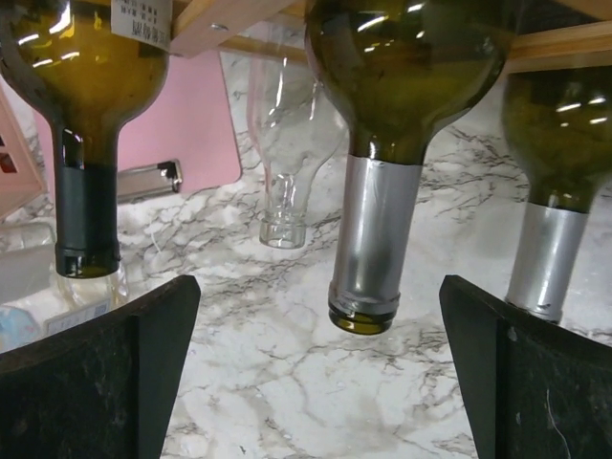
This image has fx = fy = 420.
1. After swapping the black-capped bottle located at x=85, y=191 with the wine bottle located at x=372, y=239, is the wine bottle located at x=372, y=239 on the right or left side of the black-capped bottle located at x=85, y=191, as seen by the camera?
left
2. Which would be the incorrect pick if the instruction was 'take the one on the right in this view', the wine bottle located at x=372, y=239 or the black-capped bottle located at x=85, y=191?
the black-capped bottle
